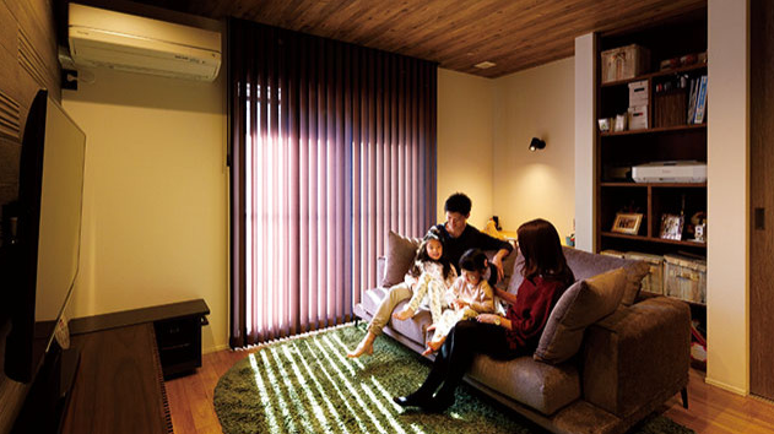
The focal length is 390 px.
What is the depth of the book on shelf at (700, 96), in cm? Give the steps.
Endpoints: (704, 75), (697, 124)
Physical size ≈ 36.4 cm
Apparent size = √((704 − 697)² + (124 − 75)²) = 49 px
Distance from the camera = focal length × physical size ÷ apparent size = 390 × 36.4 ÷ 49 = 289.7 cm
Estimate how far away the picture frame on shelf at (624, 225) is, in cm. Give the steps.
Endpoints: (612, 224), (641, 224)
Physical size ≈ 25.0 cm
Apparent size = 641 − 612 = 29 px
Distance from the camera = focal length × physical size ÷ apparent size = 390 × 25.0 ÷ 29 = 336.2 cm
